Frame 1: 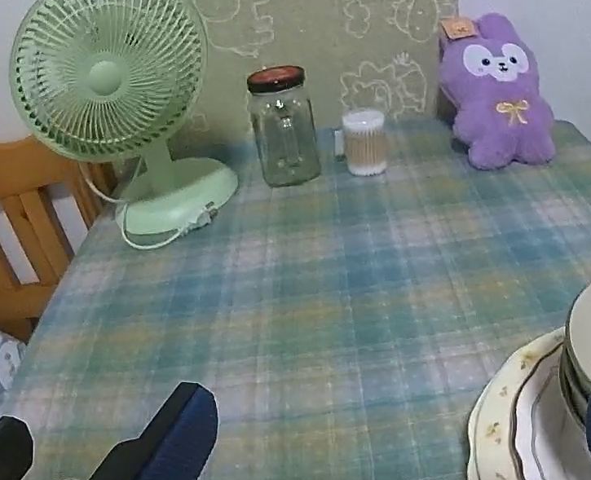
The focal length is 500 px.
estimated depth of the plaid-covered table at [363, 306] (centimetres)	43.3
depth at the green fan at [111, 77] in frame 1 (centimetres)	45.2
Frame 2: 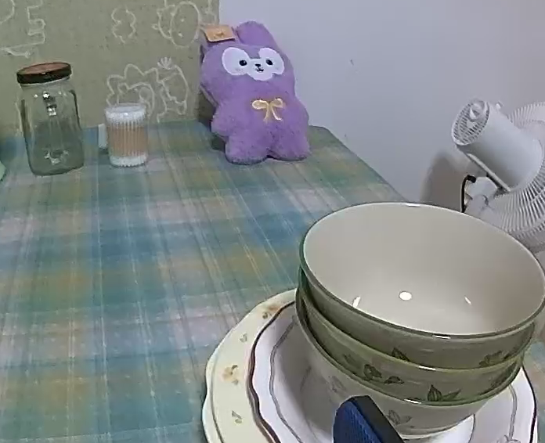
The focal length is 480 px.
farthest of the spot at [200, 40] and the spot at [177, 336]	spot at [200, 40]
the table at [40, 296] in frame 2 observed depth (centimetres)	36.7
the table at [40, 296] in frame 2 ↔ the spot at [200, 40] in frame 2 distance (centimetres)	48.0
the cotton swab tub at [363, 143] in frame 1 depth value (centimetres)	60.1
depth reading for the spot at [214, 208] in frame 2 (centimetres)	52.5
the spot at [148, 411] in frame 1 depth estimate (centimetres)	37.6
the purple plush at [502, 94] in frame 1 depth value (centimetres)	56.5
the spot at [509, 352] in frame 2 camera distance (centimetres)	17.7
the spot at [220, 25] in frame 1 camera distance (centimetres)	65.4
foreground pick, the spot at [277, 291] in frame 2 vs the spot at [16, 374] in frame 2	spot at [16, 374] in frame 2
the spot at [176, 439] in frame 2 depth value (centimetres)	26.6
